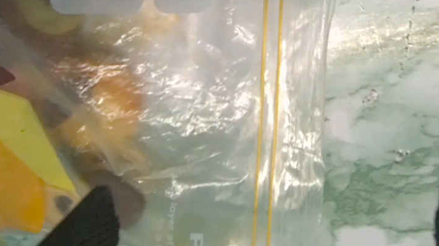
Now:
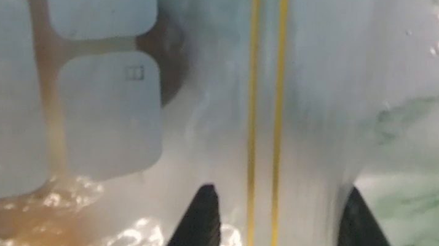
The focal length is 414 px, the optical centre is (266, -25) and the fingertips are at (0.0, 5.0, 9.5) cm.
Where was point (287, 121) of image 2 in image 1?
out of view
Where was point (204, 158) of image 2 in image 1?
[235, 11]
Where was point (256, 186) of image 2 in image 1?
[267, 36]
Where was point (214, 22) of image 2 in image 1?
out of view
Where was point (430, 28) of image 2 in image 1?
out of view
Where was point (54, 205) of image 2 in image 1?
[139, 34]
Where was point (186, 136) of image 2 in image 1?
out of view
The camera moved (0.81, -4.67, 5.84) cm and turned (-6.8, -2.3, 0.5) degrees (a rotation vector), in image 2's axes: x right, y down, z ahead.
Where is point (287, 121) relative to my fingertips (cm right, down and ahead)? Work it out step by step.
In image 1: out of view, so can't triangulate
Depth ≈ 9.3 cm
Right of the camera ≈ 0.5 cm
Down from the camera ≈ 3.1 cm
From the fingertips = (right, down, depth) − fingertips = (0.5, 3.1, 9.3) − (0.0, 5.0, 9.5) = (0.5, -1.9, -0.2) cm
If I closed now, would that point be between the fingertips? no
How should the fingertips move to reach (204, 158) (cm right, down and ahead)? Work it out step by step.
In image 1: (235, 11)
Lens distortion: small
Without the rotation = (235, 11) rotated by (6.8, 2.3, -0.5) degrees = (252, -38)
Disparity in y = -38 − 158 = -196 px
Pixels from centre = -38 − (-25) = -13 px
Depth = (focal length × move down − pixels from centre × move ahead) ÷ disparity = (414 × (-4.67) − (-13) × 5.84) ÷ (-196) = (-1933.38 − (-75.92)) ÷ (-196) = -1857.46 ÷ (-196) = 9.5 cm
Right of the camera ≈ -1.4 cm
Down from the camera ≈ 3.9 cm
From the fingertips = (right, down, depth) − fingertips = (-1.4, 3.9, 9.5) − (0.0, 5.0, 9.5) = (-1.4, -1.1, 0.0) cm
If I closed now, would that point be between the fingertips? maybe
